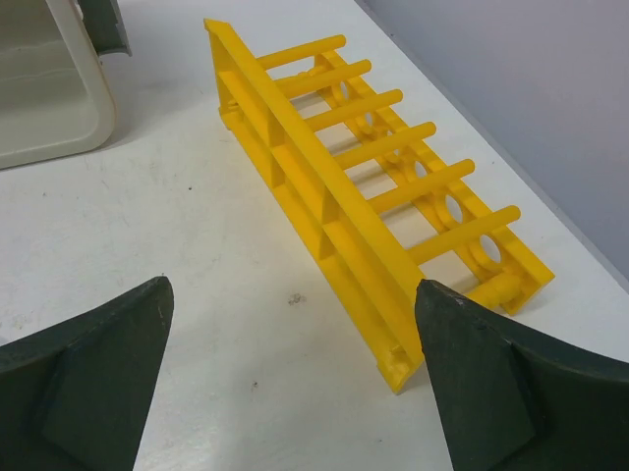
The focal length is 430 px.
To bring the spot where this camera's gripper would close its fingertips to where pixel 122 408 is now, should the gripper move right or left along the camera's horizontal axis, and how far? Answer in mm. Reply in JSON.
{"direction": "left", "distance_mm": 41}

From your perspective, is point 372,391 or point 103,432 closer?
point 103,432

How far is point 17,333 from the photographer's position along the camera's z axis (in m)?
0.233

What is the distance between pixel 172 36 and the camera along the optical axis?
15.39 inches

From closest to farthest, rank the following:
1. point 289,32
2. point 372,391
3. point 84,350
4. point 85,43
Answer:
point 84,350 < point 372,391 < point 85,43 < point 289,32

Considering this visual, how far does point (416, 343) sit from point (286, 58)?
0.196 meters

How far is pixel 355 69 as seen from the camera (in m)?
0.288

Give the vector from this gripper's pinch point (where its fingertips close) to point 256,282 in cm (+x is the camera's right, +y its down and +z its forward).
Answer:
(-2.8, 1.0, 10.5)

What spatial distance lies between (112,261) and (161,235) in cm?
3.4

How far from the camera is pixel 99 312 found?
0.348ft

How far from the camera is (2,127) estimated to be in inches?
12.34

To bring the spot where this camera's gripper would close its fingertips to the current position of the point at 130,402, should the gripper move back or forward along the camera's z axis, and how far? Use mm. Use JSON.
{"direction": "back", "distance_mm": 40}

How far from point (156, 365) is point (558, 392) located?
0.108 m

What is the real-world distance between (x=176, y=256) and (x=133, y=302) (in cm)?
15.3

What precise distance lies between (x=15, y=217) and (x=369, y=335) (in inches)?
9.57

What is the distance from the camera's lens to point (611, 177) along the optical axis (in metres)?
0.297

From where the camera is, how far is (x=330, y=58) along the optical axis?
0.303 meters

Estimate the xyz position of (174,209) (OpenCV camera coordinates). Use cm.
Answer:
(-9.4, -1.7, 28.2)

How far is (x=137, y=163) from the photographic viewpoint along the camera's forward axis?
30.5 cm

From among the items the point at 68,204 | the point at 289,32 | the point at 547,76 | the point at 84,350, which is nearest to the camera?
the point at 84,350

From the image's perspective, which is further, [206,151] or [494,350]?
[206,151]

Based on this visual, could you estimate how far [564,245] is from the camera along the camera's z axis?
0.893ft

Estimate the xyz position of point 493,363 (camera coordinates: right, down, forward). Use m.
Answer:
(0.038, 0.027, 0.092)

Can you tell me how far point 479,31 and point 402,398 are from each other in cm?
30.4

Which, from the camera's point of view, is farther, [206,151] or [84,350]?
[206,151]

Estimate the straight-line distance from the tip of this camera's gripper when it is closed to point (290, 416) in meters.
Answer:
0.097

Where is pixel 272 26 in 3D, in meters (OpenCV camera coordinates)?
(-0.040, -0.198, 0.401)
